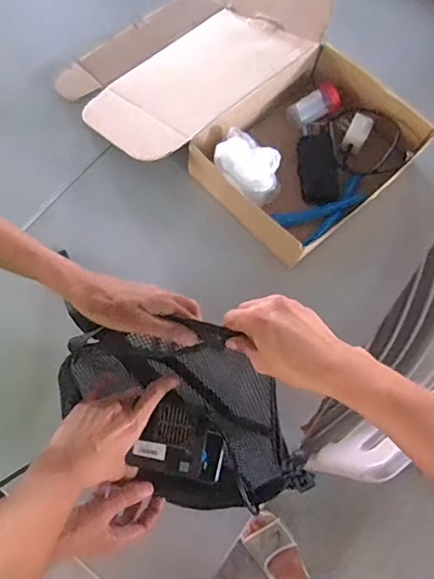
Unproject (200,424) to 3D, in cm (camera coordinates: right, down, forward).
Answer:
(-1.8, 14.2, 55.0)

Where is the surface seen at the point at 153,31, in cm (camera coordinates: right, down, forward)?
(-10.7, -43.2, 85.5)

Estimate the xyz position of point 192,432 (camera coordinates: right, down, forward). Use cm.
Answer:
(-2.6, 14.7, 53.6)

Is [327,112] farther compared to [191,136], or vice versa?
[327,112]

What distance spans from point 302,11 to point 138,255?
1.514ft

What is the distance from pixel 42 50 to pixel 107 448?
2.181ft

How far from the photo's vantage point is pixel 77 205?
0.729m

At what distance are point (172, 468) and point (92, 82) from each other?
596mm

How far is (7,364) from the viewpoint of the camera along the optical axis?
2.154 feet

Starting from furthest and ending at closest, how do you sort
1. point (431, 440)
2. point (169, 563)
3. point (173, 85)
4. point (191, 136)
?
point (173, 85), point (191, 136), point (169, 563), point (431, 440)

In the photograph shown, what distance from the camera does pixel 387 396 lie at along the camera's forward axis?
0.410 metres

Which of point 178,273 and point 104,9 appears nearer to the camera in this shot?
point 178,273

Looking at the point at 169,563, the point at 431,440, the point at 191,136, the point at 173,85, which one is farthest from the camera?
the point at 173,85

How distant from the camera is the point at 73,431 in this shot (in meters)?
0.481

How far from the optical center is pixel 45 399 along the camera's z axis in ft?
2.106

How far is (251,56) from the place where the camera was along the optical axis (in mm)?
797

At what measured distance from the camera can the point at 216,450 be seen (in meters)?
0.567

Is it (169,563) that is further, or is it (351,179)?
(351,179)

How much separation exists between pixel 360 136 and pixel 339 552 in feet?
3.769

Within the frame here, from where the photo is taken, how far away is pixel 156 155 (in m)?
0.699

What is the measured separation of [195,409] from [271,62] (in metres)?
0.528

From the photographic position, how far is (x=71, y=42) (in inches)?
32.78

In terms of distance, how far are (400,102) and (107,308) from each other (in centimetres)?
53.9
